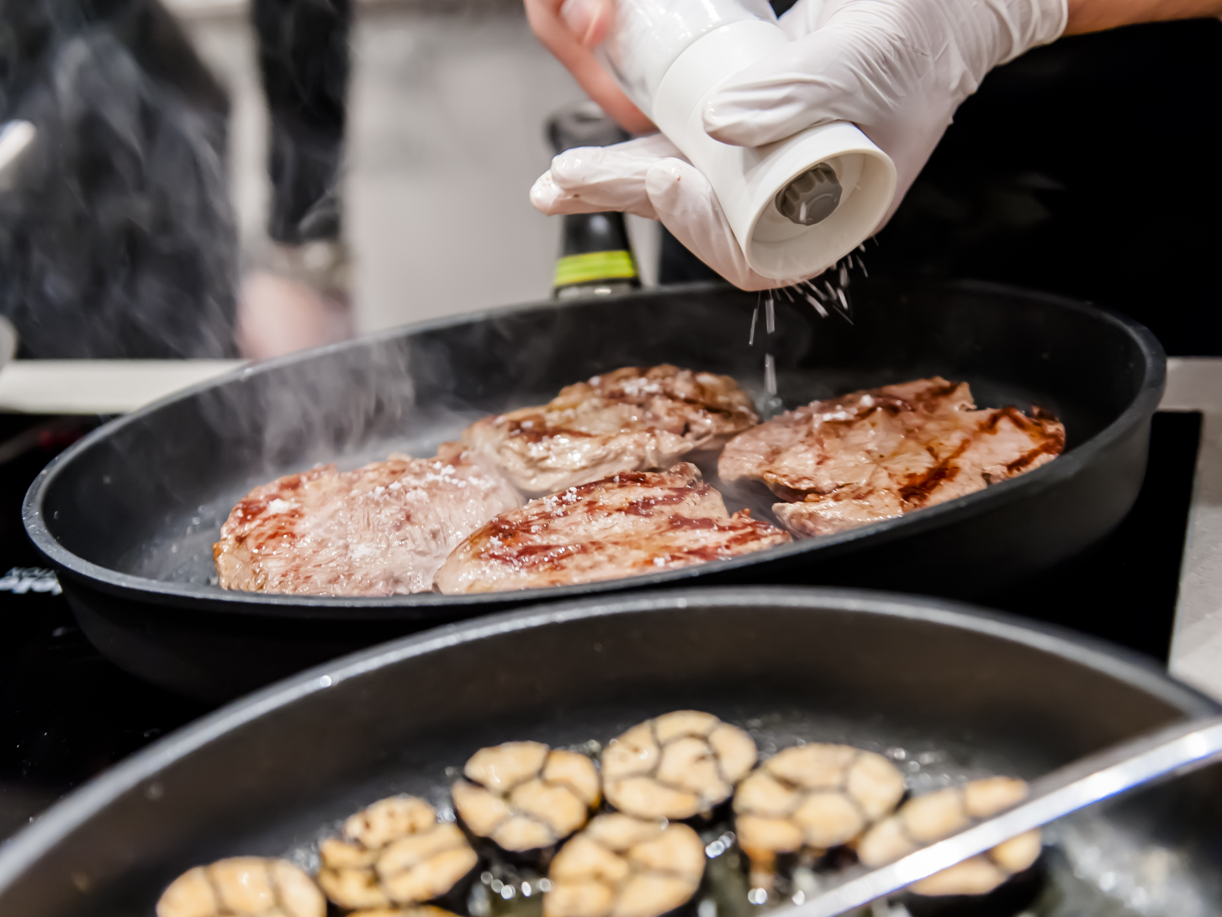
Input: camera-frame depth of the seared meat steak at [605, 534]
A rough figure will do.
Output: 36 centimeters
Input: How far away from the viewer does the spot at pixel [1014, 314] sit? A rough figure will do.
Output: 44 centimeters
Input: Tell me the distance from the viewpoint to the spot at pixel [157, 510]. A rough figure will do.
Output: 44 centimeters
